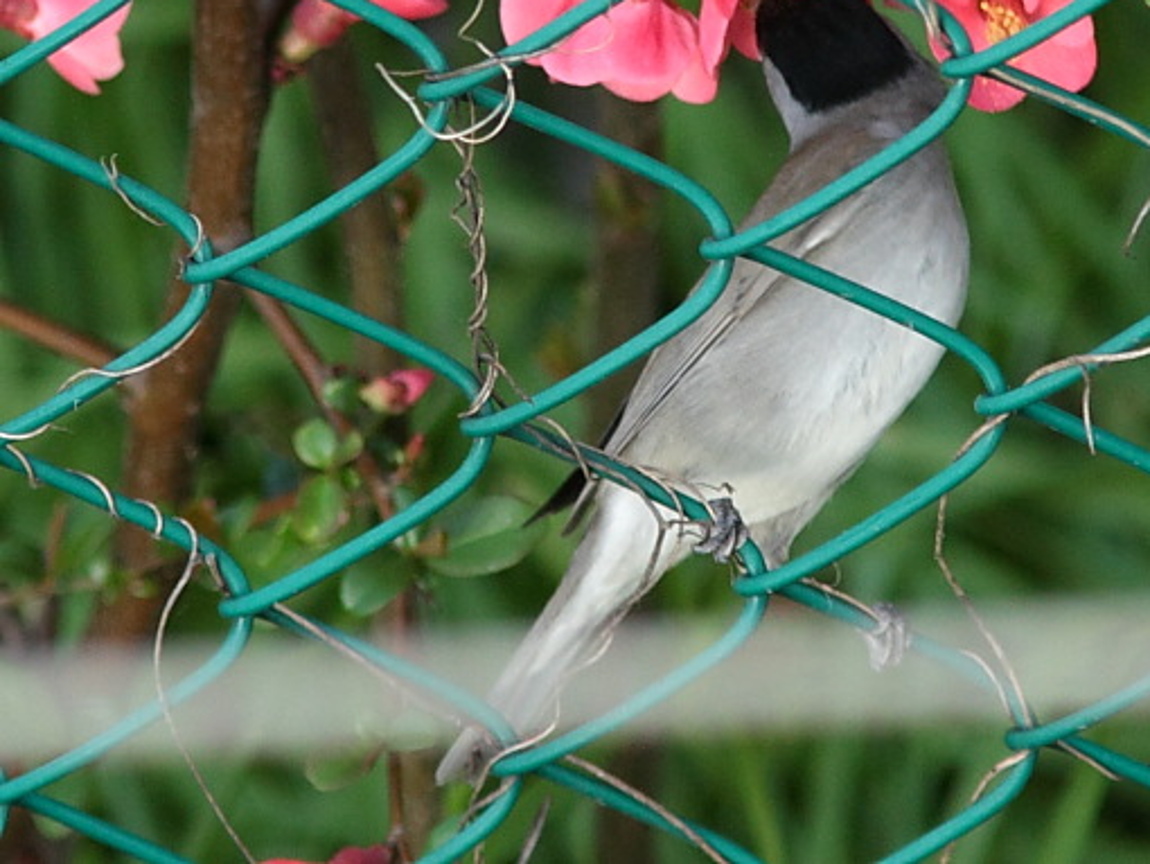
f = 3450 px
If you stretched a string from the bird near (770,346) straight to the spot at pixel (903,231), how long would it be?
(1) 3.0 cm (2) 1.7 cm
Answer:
(1)
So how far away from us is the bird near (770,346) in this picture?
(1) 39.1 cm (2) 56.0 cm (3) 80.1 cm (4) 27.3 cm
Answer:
(2)
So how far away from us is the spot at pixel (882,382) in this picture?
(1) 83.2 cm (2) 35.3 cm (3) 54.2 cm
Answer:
(3)
